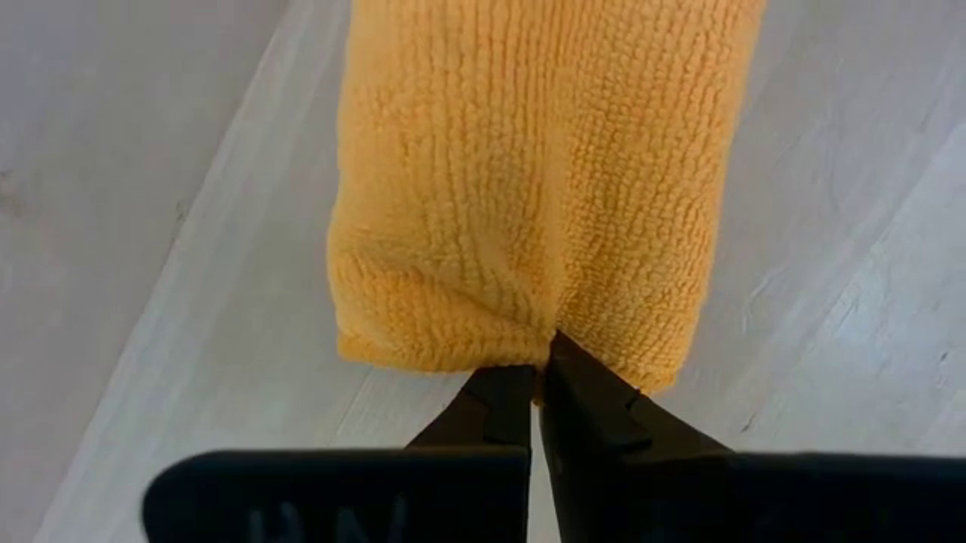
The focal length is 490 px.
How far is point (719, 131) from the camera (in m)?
0.093
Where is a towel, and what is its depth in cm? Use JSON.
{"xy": [538, 112], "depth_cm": 9.0}
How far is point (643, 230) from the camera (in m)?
0.096
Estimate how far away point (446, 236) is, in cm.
9.0
